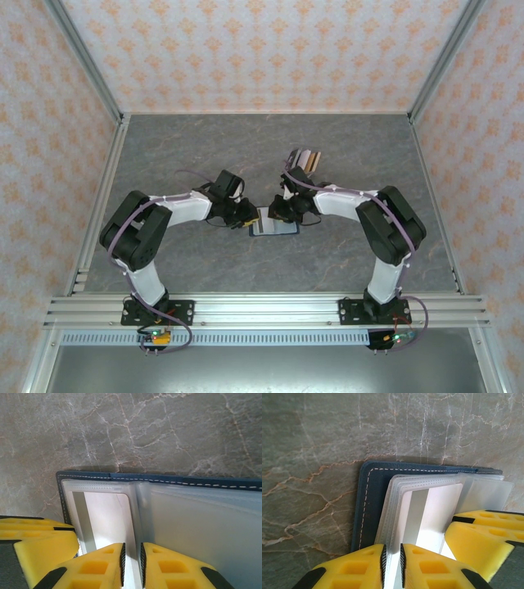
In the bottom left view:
[INFO] the point at column 76, row 463 depth: 4.6 in
[INFO] the sleeve located at column 106, row 515 depth: 4.1 in
[INFO] the point at column 84, row 485 depth: 4.2 in
